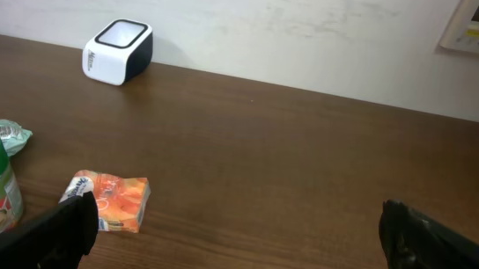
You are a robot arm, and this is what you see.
I'm aiming for the packet located at <121, 193>: left or right from here?
Answer: Left
Report the distance the packet located at <121, 193> lies ahead of the fingertips along the gripper's heading.
Answer: About 14.4cm
